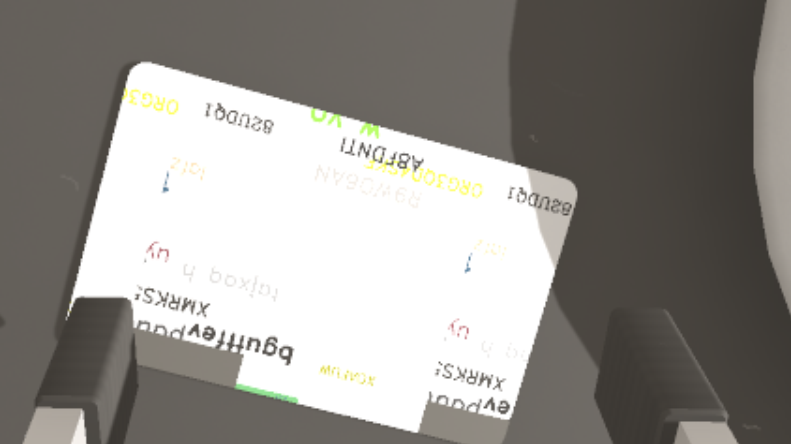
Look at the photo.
> I need to know which of the spot at x=407, y=180 and the spot at x=580, y=117 is closer to the gripper fingertips.
the spot at x=407, y=180
> Looking at the image, how far left or right of the fingertips is the card in centimetres?
left by 0.6 cm
> Which way and how far, horizontally and vertically, to line the fingers up with the spot at x=413, y=201 in centimetres?
right by 1.1 cm / up by 0.1 cm
